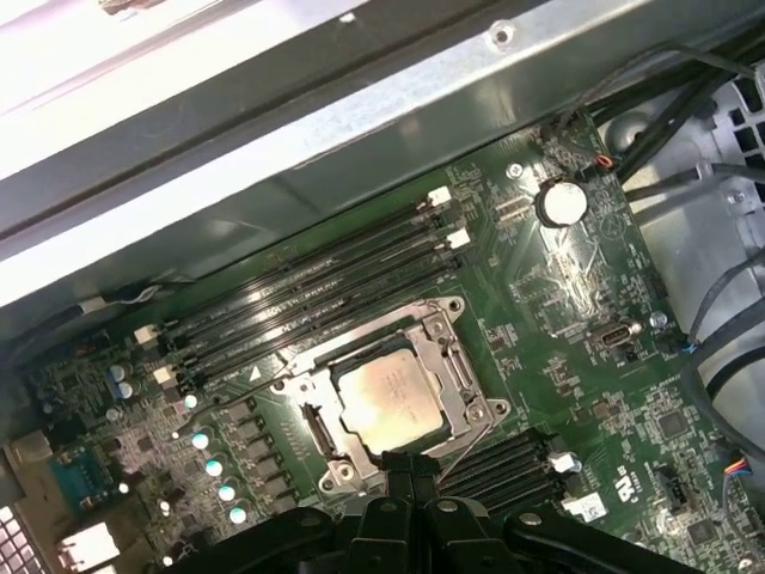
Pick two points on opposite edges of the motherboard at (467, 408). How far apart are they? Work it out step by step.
Physical size ≈ 28.5 cm
Opposite edges: (113, 534), (680, 333)
Apparent size = √((680 - 113)² + (534 - 333)²) = 602 px
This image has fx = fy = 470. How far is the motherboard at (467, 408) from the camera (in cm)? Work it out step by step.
Distance = focal length · physical size / apparent size = 470 · 28.5 / 602 = 22.3 cm
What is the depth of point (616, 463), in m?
0.24
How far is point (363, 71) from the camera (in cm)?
7.8
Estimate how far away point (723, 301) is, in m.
0.24
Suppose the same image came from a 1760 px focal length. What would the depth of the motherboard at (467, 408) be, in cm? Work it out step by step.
Distance = focal length · physical size / apparent size = 1760 · 28.5 / 602 = 83.3 cm
